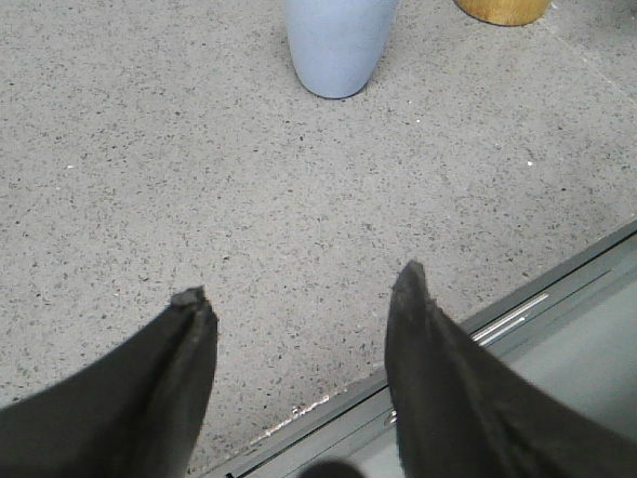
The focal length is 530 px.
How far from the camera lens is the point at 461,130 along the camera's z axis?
37.6 cm

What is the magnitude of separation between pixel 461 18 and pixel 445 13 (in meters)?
0.01

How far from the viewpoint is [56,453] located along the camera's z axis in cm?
6.1

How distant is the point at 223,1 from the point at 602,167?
1.046 ft

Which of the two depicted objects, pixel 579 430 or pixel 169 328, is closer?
pixel 579 430

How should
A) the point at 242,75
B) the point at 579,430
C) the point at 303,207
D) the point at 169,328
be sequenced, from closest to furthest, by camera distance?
the point at 579,430, the point at 169,328, the point at 303,207, the point at 242,75

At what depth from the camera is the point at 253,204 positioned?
0.34 meters

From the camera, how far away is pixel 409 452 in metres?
0.11

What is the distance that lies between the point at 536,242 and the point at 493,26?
0.665 ft

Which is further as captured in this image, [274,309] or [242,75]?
[242,75]

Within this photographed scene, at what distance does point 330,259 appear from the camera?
0.32 meters

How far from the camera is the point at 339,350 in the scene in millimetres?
295

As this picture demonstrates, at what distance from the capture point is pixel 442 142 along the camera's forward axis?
0.37m

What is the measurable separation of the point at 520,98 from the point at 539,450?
37.2 cm

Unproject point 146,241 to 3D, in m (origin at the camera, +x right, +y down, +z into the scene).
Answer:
(-0.104, 0.002, 0.322)

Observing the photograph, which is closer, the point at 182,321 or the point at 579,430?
the point at 579,430

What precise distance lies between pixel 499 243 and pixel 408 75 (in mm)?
151

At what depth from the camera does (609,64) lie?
0.41m

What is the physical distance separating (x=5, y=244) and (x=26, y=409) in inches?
11.34

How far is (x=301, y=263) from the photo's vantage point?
1.050ft

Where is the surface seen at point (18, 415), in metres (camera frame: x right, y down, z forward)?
(-0.038, 0.022, 0.069)

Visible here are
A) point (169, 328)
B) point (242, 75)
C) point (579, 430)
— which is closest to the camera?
point (579, 430)

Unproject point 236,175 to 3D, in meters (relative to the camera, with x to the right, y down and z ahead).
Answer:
(-0.054, -0.042, 0.348)
